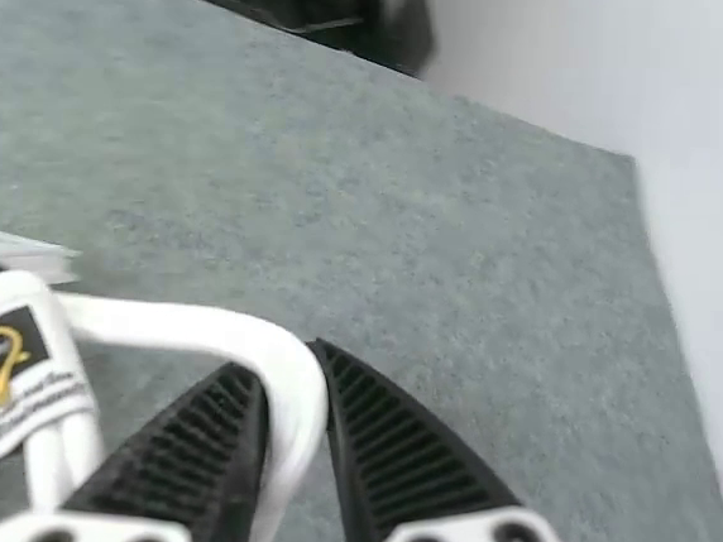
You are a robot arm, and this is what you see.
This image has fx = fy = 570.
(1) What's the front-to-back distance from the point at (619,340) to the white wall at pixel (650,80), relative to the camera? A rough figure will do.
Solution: by 176 millimeters
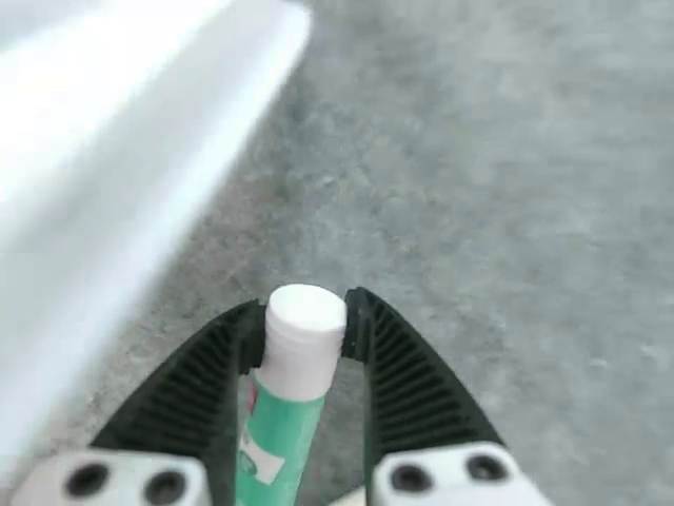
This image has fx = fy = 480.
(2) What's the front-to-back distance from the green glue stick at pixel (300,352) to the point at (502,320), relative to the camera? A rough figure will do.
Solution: by 45 millimeters
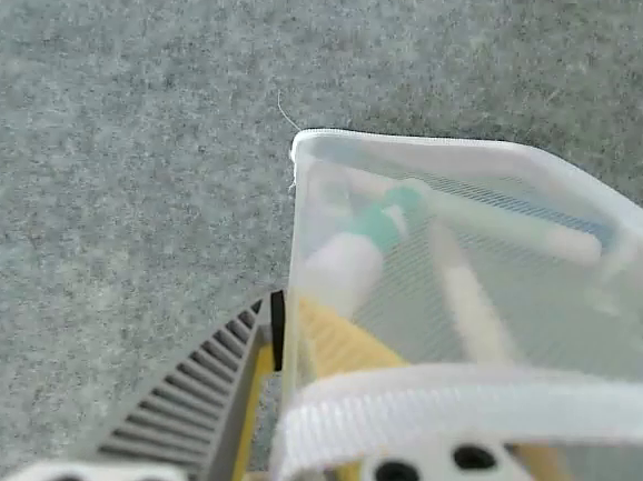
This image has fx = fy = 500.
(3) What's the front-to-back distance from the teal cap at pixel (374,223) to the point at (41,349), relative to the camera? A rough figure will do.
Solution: by 73 millimeters
